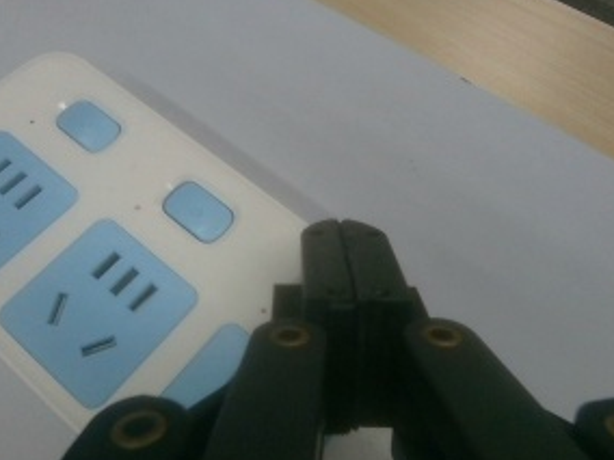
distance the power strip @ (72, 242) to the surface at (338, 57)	0.12 m
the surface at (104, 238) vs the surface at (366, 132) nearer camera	the surface at (104, 238)
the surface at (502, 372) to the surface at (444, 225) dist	0.10 m
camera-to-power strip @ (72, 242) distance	0.12 m
